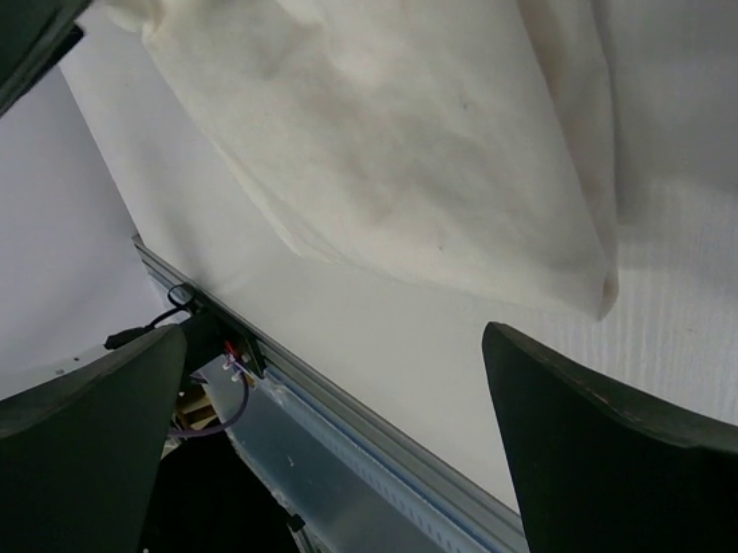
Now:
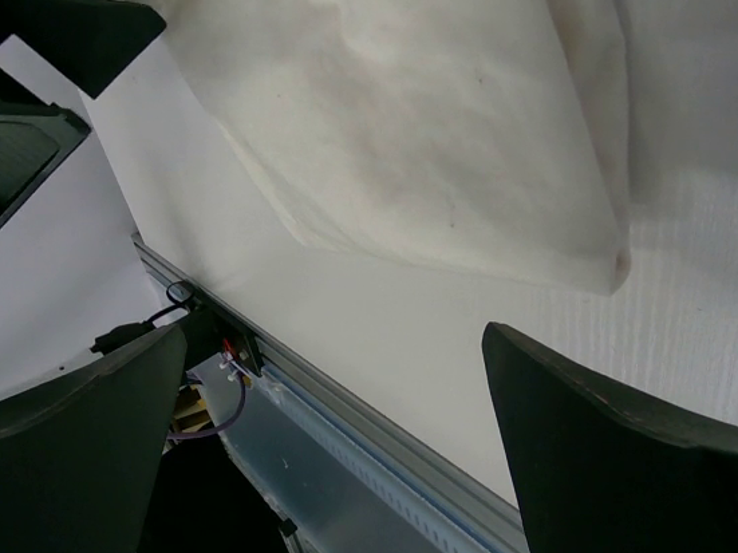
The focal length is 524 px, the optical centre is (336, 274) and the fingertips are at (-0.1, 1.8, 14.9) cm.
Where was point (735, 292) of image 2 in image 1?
[726, 312]
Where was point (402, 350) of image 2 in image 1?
[401, 357]
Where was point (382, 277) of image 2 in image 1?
[378, 287]
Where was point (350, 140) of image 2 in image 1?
[338, 159]
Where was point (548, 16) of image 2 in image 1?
[529, 45]
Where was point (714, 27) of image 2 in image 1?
[697, 52]
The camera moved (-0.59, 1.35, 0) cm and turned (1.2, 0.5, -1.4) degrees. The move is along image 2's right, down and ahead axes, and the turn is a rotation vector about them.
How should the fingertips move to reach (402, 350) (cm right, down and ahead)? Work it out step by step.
Match in image 1: (401, 357)
Lens distortion: small
Without the rotation = (401, 357) rotated by (-1.2, -0.5, 1.4) degrees = (394, 370)
Disparity in y = 370 − 350 = 20 px
Pixels from centre = 370 − 274 = 96 px
Depth = (focal length × move down − pixels from centre × move ahead) ÷ disparity = (524 × 1.35 − 96 × 0) ÷ 20 = (707.4 − 0) ÷ 20 = 707.4 ÷ 20 = 35.4 cm
Right of the camera = (x − centre x) × depth ÷ focal length = (402 − 336) × 35.4 ÷ 524 = 4.5 cm
Down from the camera = (y − centre y) × depth ÷ focal length = (350 − 274) × 35.4 ÷ 524 = 5.1 cm
From the fingertips = (right, down, depth) − fingertips = (4.5, 5.1, 35.4) − (-0.1, 1.8, 14.9) = (4.6, 3.3, 20.5) cm
Would the fingertips close on that exact spot? no
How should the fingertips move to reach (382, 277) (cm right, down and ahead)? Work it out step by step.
Match in image 1: (378, 287)
Lens distortion: small
Without the rotation = (378, 287) rotated by (-1.2, -0.5, 1.4) degrees = (373, 299)
Disparity in y = 299 − 277 = 22 px
Pixels from centre = 299 − 274 = 25 px
Depth = (focal length × move down − pixels from centre × move ahead) ÷ disparity = (524 × 1.35 − 25 × 0) ÷ 22 = (707.4 − 0) ÷ 22 = 707.4 ÷ 22 = 32.2 cm
Right of the camera = (x − centre x) × depth ÷ focal length = (382 − 336) × 32.2 ÷ 524 = 2.8 cm
Down from the camera = (y − centre y) × depth ÷ focal length = (277 − 274) × 32.2 ÷ 524 = 0.2 cm
From the fingertips = (right, down, depth) − fingertips = (2.8, 0.2, 32.2) − (-0.1, 1.8, 14.9) = (2.9, -1.6, 17.3) cm
Would the fingertips close on that exact spot? no
